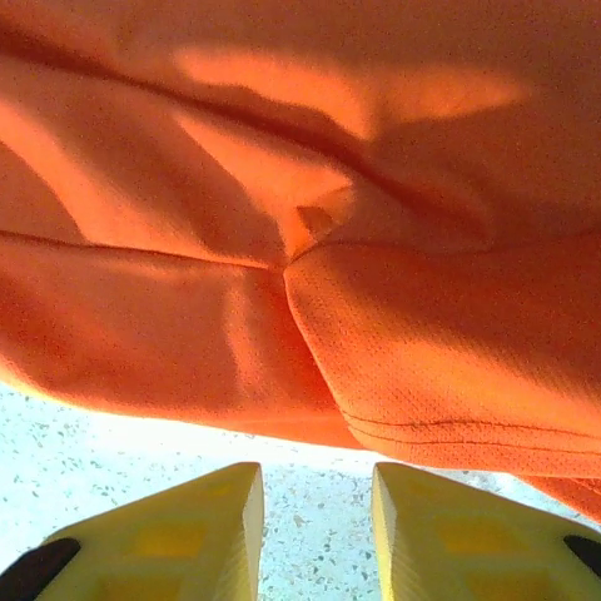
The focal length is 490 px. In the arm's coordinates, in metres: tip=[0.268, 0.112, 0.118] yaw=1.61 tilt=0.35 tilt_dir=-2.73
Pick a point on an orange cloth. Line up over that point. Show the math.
Orange cloth: pixel (401, 228)
Spot straight below the gripper: (337, 406)
Error right in the picture ≈ 0.017 m
Error up in the picture ≈ 0.049 m
Picture right, in the arm's axes = (cos(yaw), sin(yaw)) = (cos(1.61), sin(1.61)) = (-0.039, 0.999)
Picture up, in the arm's axes = (-sin(yaw), cos(yaw)) = (-0.999, -0.039)
Move = error right · picture right + error up · picture up = 0.017 · (-0.039, 0.999) + 0.049 · (-0.999, -0.039) = (-0.050, 0.015) m
Target = tip + move = (0.268, 0.112) + (-0.050, 0.015) = (0.218, 0.127) m
Length of the move = √((-0.050)² + 0.015²) = 0.052 m
Lined up before moving (within 0.02 m)? 0.052 ≥ 0.02, so no
